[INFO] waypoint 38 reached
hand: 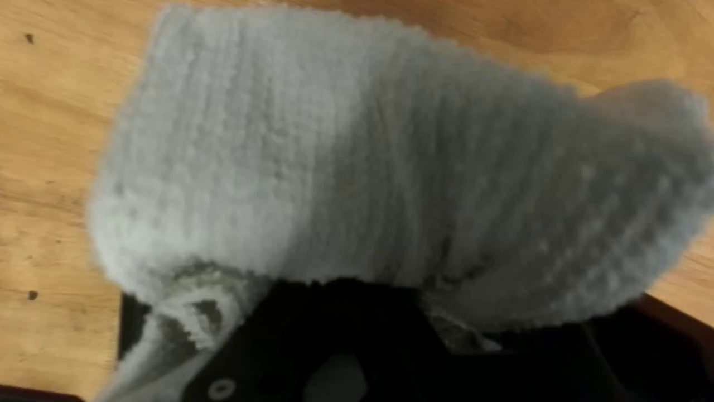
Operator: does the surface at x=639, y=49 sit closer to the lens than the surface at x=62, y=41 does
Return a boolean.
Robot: False
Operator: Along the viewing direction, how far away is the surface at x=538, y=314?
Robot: 3.7in
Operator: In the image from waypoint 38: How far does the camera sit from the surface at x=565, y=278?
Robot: 3.6in
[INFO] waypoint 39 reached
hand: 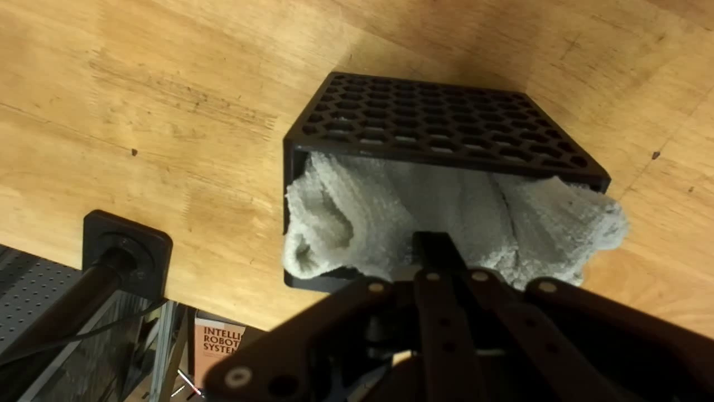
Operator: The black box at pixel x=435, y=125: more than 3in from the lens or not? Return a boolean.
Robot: True
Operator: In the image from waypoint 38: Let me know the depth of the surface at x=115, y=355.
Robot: 10.4in
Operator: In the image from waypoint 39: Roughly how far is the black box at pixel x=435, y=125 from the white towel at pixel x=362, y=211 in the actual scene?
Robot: 2.7in
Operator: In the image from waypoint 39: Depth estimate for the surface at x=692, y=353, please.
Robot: 3.4in
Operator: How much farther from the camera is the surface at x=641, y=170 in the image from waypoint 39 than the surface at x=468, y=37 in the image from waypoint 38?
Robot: 2.6in
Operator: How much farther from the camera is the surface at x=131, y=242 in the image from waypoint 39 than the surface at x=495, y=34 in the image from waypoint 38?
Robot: 5.0in
